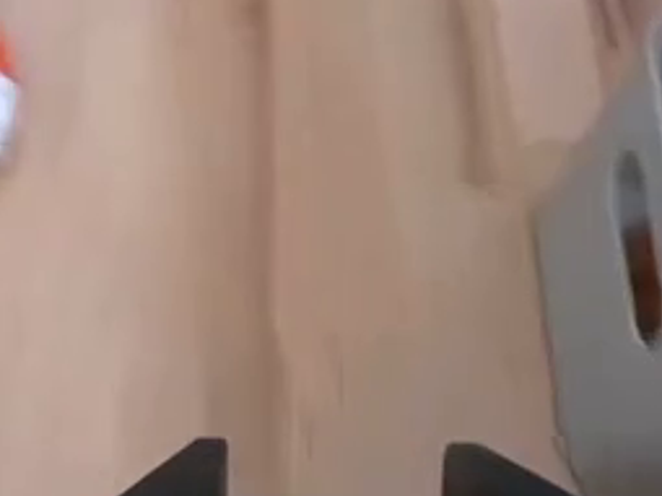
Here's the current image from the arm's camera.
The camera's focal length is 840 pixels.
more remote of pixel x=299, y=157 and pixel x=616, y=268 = Pixel x=299, y=157.
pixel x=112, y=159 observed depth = 28 cm.
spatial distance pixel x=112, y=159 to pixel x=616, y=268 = 16 cm.
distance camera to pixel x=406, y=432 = 26 cm.
